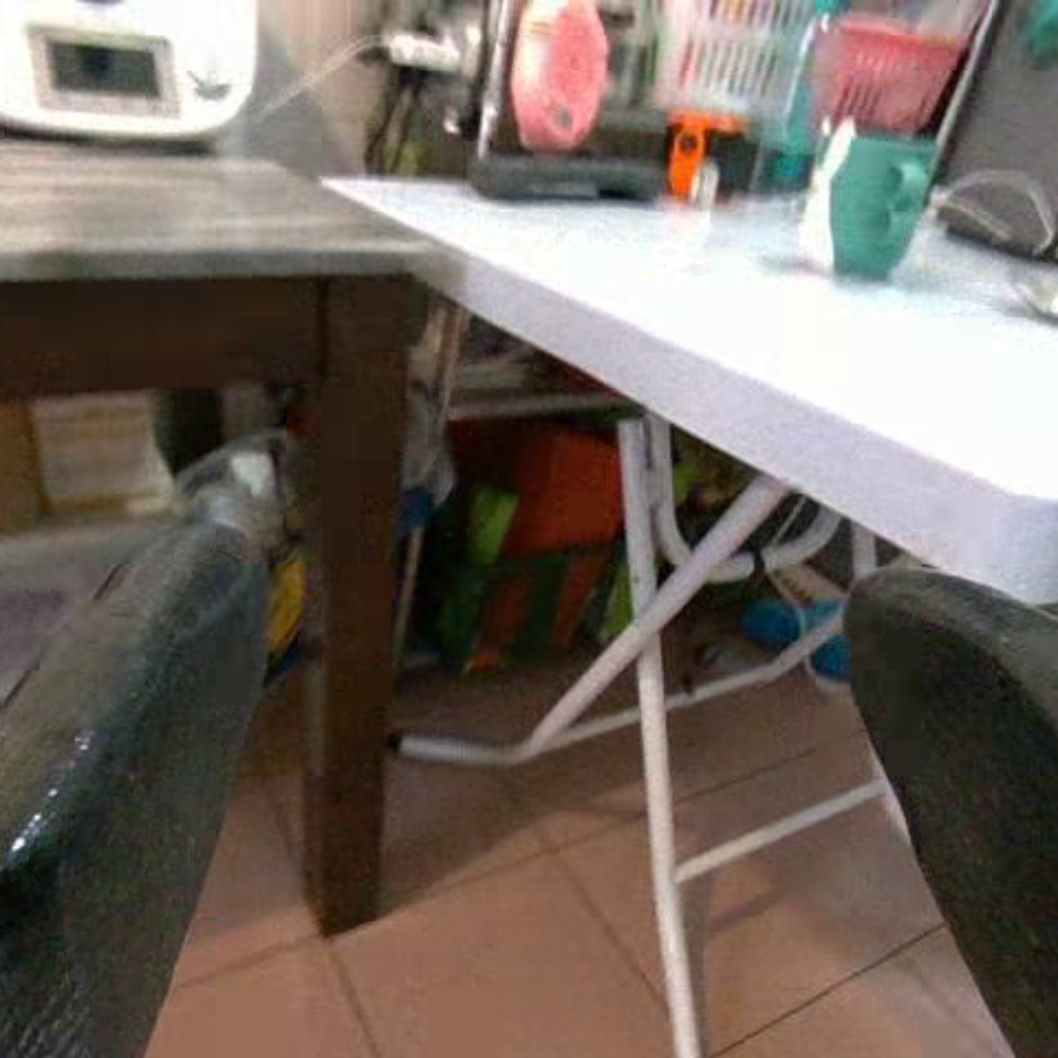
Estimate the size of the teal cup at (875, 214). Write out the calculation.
Physical span ≈ 8.7 cm
Opposite edges: (864, 277), (889, 140)
Apparent span = sqrt((889 - 864)^2 + (277 - 140)^2) = 139 px
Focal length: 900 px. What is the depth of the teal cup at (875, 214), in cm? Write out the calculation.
Depth = focal length * physical span / apparent span = 900 * 8.7 / 139 = 56.3 cm
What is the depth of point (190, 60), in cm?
81.5
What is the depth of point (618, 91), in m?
0.98
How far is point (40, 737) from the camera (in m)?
0.06
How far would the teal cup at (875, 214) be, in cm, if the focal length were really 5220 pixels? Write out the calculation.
Depth = focal length * physical span / apparent span = 5220 * 8.7 / 139 = 326.7 cm
